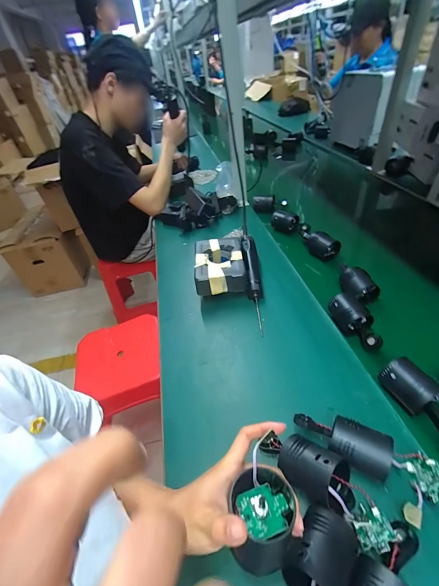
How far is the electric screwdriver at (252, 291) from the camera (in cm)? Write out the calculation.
Edge pixels: (248, 234), (261, 336)
Actual span across the line of sight ≈ 23.6 cm
Apparent span = √((261 − 248)² + (336 − 234)²) = 103 px
Focal length ≈ 270 px
Distance from the camera = focal length × actual span / apparent span = 270 × 23.6 / 103 = 61.9 cm
